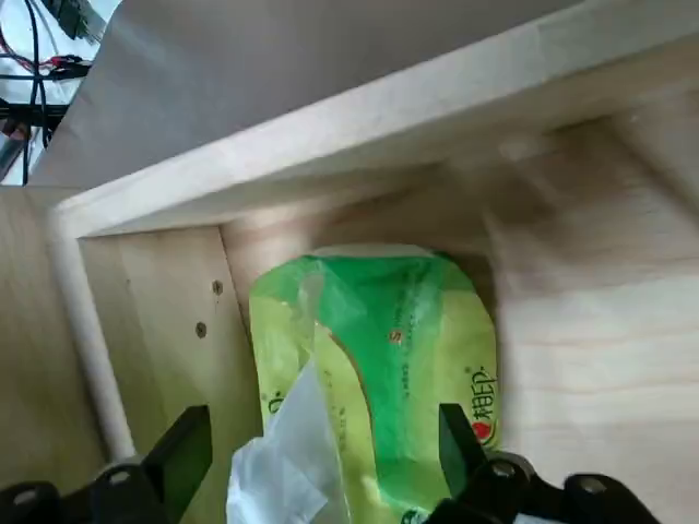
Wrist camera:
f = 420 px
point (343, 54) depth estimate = 37.7 centimetres
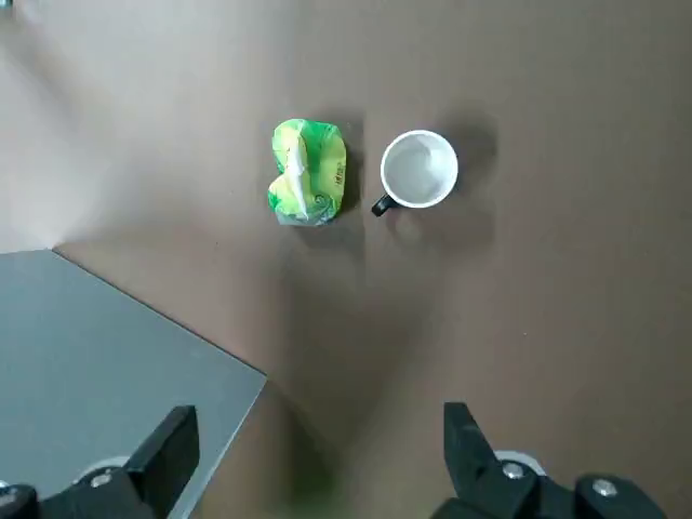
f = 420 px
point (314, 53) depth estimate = 59.1 centimetres
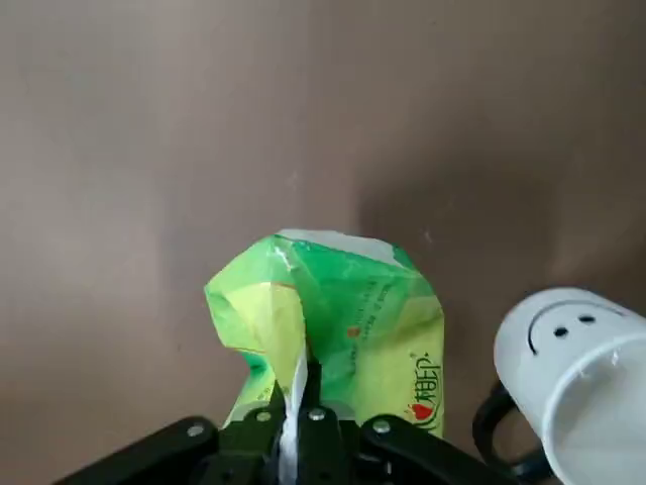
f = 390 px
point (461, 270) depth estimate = 26.3 centimetres
